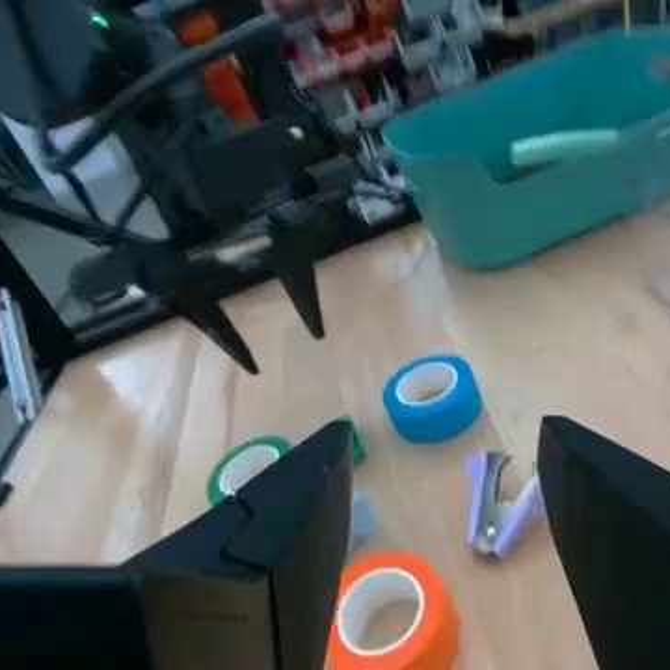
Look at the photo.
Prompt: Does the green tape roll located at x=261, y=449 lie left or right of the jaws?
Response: Left for the green tape roll located at x=261, y=449.

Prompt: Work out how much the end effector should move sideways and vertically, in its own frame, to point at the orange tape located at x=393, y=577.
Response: The in-plane displacement from the gripper axis to the orange tape located at x=393, y=577 amounts to 0.8 cm left and 15.3 cm down.

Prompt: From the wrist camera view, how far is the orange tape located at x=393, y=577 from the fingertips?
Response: 20.4 cm, roughly.

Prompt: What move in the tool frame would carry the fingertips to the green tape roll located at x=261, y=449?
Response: The gripper should go 9.6 cm left, 15.6 cm down and 25.8 cm forward.

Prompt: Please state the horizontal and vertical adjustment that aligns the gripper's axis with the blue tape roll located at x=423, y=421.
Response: The alignment correction needed for the blue tape roll located at x=423, y=421 in the gripper's own frame is 1.2 cm right and 12.6 cm down.

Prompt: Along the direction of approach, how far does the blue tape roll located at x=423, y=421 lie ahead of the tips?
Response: 24.2 cm along the approach axis.

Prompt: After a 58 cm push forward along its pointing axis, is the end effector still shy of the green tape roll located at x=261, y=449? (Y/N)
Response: N

